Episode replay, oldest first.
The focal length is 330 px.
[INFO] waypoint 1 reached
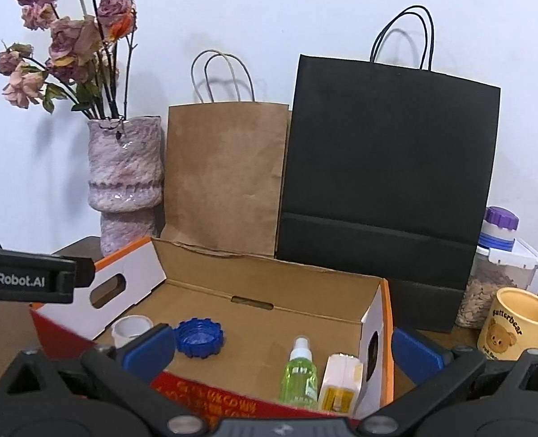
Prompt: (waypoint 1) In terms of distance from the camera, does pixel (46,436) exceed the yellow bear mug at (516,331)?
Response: no

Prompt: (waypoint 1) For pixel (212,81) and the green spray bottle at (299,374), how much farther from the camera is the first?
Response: 0.25 metres

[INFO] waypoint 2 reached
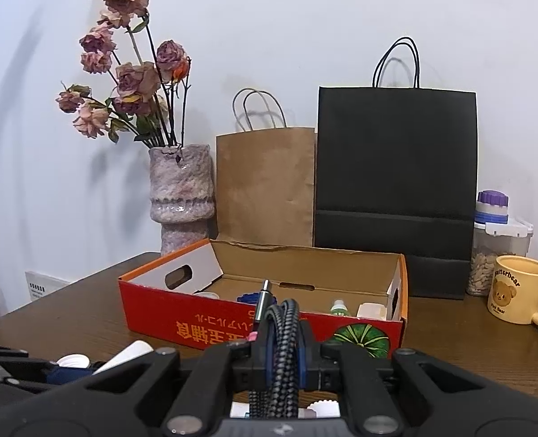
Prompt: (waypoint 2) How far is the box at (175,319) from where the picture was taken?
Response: 0.35 metres

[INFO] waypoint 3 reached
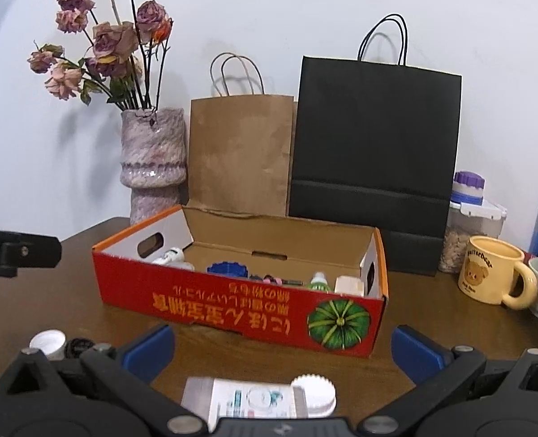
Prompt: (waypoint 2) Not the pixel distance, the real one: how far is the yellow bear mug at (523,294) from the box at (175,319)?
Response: 0.45 metres

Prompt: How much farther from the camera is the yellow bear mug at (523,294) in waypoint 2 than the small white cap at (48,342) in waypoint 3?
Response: 0.09 metres

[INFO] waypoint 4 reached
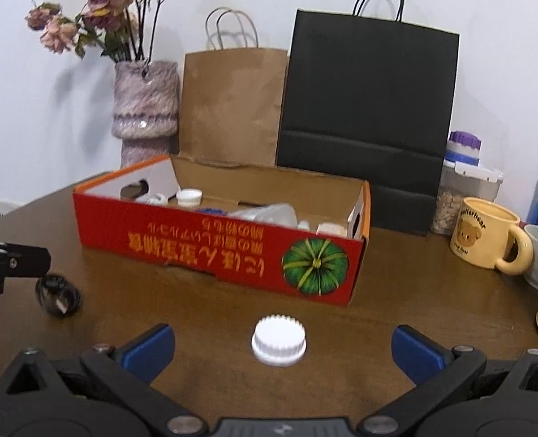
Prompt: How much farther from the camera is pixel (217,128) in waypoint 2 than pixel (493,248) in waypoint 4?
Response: 0.31 metres

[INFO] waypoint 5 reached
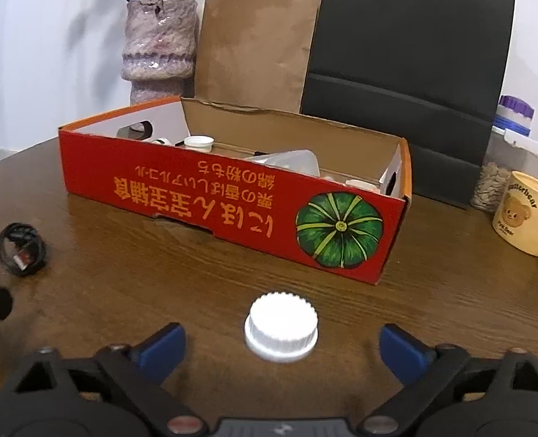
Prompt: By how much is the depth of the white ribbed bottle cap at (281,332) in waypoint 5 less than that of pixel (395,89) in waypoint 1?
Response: 0.19 metres

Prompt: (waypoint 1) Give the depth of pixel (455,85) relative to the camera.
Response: 0.33 metres

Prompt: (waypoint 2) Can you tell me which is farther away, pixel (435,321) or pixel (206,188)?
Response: pixel (206,188)

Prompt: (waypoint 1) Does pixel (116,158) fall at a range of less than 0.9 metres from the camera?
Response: yes

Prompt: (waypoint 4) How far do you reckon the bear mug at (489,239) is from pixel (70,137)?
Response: 0.96 metres

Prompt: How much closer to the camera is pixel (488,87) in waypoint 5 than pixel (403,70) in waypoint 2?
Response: 0.21 metres

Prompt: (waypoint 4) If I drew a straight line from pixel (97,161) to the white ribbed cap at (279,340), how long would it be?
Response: 0.74 metres

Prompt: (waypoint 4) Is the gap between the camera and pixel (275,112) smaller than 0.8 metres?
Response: yes

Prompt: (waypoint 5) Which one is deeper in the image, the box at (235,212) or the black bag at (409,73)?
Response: the black bag

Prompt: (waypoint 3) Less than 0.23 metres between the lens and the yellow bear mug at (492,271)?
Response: no

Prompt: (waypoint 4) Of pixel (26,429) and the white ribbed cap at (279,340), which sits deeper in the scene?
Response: the white ribbed cap at (279,340)

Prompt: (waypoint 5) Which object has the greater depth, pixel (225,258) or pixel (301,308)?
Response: pixel (225,258)

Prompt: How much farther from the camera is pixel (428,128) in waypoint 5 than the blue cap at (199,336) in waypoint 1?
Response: 0.06 metres

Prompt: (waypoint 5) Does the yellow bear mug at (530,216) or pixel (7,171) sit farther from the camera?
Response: pixel (7,171)

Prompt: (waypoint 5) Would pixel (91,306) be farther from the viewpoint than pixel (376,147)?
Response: no

